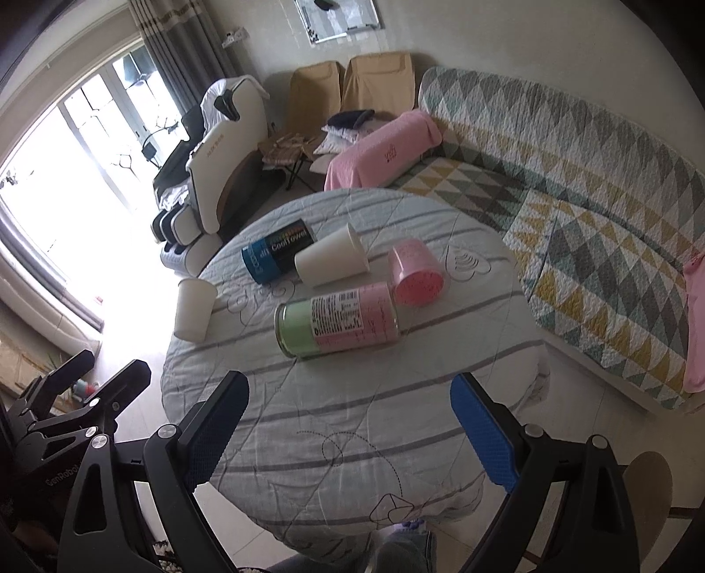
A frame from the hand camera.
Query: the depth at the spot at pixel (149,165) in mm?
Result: 1537 millimetres or so.
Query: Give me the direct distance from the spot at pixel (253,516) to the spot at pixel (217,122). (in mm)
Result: That's roughly 2200 millimetres.
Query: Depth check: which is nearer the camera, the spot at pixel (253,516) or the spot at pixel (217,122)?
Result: The spot at pixel (253,516) is in front.
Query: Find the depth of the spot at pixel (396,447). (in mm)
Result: 245 millimetres.
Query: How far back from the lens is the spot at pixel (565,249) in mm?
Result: Around 665 millimetres.
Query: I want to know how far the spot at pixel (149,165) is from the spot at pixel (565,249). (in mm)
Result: Close to 2624 millimetres.
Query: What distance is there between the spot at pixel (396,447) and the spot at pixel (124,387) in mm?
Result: Roughly 243 millimetres.
